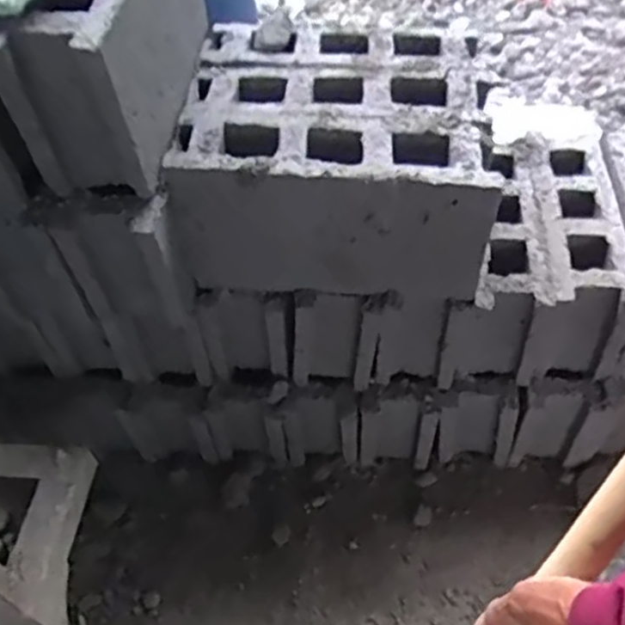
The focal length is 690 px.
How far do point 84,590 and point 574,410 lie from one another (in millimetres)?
855

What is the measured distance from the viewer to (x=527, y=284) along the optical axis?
0.964 m

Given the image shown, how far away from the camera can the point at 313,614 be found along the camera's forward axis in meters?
1.101

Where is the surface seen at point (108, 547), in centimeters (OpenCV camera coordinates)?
(-34.9, 40.5, 120.2)

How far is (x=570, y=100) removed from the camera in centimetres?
201.9

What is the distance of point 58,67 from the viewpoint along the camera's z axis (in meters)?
0.727

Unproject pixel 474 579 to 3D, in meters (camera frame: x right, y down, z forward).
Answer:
(0.267, 0.441, 1.109)

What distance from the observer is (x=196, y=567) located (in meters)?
1.167

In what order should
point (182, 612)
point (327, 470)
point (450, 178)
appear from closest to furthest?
point (450, 178), point (182, 612), point (327, 470)

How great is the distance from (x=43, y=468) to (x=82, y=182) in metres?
0.410

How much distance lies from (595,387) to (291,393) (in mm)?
491

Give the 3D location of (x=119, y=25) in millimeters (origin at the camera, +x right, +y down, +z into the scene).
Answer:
(-193, -289, 709)

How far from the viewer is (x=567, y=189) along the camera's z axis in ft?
3.608

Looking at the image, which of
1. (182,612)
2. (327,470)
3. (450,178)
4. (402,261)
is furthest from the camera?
(327,470)

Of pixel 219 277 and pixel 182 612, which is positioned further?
pixel 182 612

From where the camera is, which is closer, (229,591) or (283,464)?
(229,591)

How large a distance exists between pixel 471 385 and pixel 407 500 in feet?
0.833

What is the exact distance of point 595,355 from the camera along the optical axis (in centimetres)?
103.9

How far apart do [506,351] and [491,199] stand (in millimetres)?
327

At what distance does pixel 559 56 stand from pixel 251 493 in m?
1.772

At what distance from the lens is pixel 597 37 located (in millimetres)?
2292

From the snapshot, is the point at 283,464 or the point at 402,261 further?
the point at 283,464

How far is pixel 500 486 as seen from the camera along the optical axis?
1.201 metres
